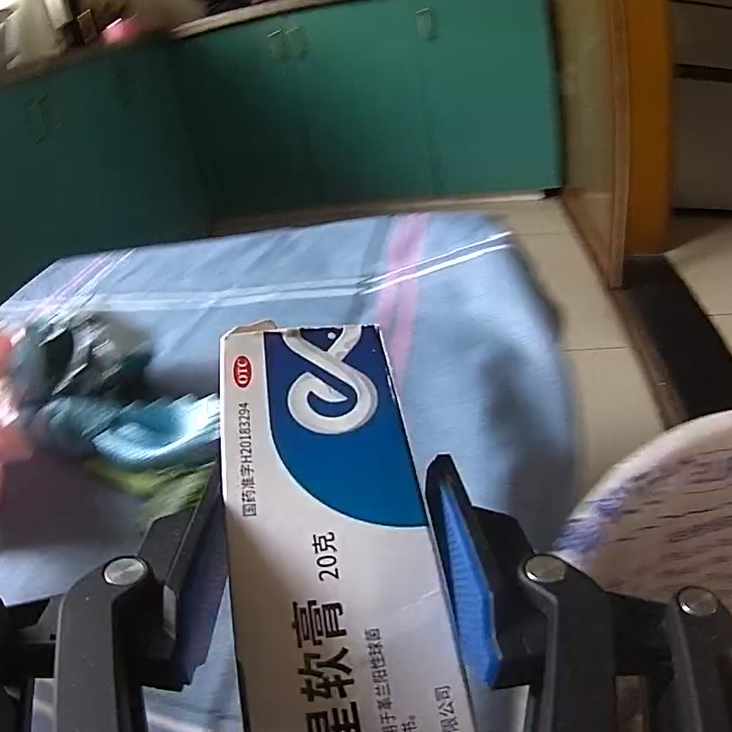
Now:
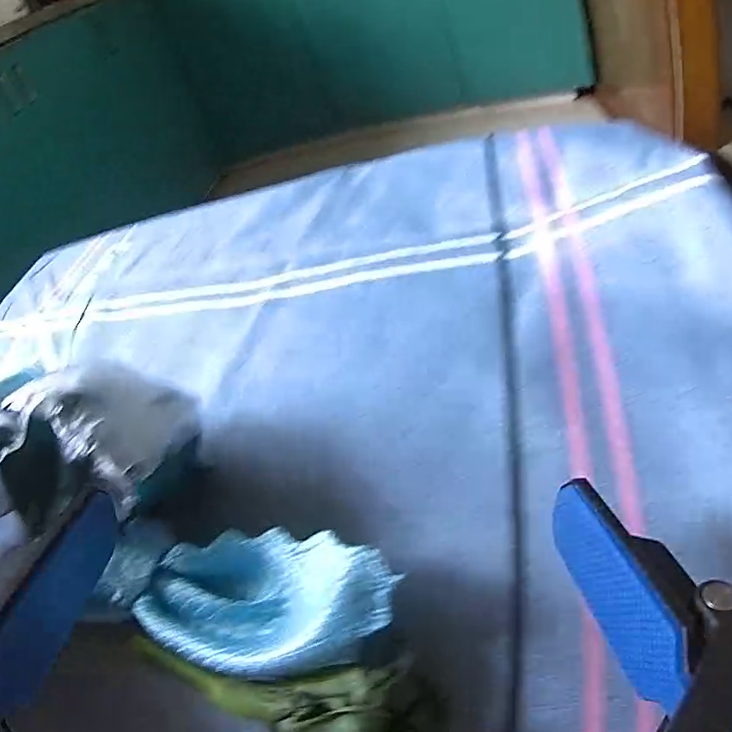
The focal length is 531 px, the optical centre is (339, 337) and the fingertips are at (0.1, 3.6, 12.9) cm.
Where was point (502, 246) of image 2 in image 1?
[362, 285]
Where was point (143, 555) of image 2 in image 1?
[108, 410]
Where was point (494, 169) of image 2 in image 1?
[382, 237]
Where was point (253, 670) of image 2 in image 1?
[154, 457]
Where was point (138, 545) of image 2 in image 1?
[106, 405]
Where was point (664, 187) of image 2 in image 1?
[474, 251]
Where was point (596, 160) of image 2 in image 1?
[445, 233]
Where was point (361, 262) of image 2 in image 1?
[276, 288]
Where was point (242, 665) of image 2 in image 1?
[149, 455]
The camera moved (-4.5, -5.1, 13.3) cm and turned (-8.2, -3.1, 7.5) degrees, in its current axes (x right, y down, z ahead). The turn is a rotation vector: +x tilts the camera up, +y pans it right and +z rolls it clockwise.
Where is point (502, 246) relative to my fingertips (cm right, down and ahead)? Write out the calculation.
Same point in image 1: (362, 285)
Lens distortion: small
Corrected for the turn = (362, 285) rotated by (8.2, 3.1, -7.5) degrees = (380, 202)
Disparity in x = 380 - 502 = -122 px
Pixels from centre = 380 - 339 = 41 px
Depth = (focal length * move right - pixels from centre * move ahead) / disparity = (531 * (-4.5) - 41 * 13.3) / (-122) = (-2389.5 - 545.3) / (-122) = -2934.8 / (-122) = 24.1 cm
Right of the camera: about 7.7 cm
Down from the camera: about -4.3 cm
Offset = (right, down, depth) - fingertips = (7.7, -4.3, 24.1) - (0.1, 3.6, 12.9) = (7.6, -7.9, 11.2) cm
Would the fingertips close on that exact spot? no
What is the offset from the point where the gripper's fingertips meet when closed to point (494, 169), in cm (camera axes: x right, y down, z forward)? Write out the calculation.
Same point in image 1: (382, 237)
Lens distortion: too large to triangulate
Depth by eye: about 27.6 cm
Right of the camera: about 8.6 cm
Down from the camera: about -9.3 cm
Offset = (right, down, depth) - fingertips = (8.6, -9.3, 27.6) - (0.1, 3.6, 12.9) = (8.5, -12.9, 14.7) cm
Would the fingertips close on that exact spot? no
